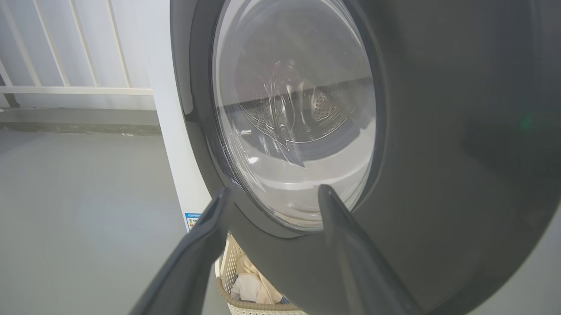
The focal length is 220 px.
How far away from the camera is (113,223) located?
0.71 metres

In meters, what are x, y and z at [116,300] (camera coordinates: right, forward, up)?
(-0.391, 0.515, -0.340)

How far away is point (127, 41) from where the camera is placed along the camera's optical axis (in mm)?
1038

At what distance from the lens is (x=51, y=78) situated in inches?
42.86

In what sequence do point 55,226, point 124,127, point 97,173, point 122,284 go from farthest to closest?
point 124,127, point 97,173, point 55,226, point 122,284

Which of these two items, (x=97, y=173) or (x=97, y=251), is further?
(x=97, y=173)

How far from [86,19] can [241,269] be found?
1296 millimetres

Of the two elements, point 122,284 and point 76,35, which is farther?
point 76,35

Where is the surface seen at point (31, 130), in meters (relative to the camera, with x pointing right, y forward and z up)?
(-1.405, 1.174, 0.150)

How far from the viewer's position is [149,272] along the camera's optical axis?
1.888 feet

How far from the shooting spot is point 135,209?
76.7cm

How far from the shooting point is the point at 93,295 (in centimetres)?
52.0

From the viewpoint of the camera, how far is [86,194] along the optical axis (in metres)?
0.81

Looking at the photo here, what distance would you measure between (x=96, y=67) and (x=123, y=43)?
0.670 feet

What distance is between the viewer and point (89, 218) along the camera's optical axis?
720mm

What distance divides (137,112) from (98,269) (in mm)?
967

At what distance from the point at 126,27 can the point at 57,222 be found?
88.8cm

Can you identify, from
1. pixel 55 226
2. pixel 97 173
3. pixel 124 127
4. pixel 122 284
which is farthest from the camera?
pixel 124 127

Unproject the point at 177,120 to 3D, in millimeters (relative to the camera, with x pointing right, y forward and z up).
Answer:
(-213, 456, 76)

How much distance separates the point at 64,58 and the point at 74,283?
111.8 centimetres

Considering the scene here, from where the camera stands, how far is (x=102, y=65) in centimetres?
108.9

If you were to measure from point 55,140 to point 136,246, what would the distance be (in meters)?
0.97
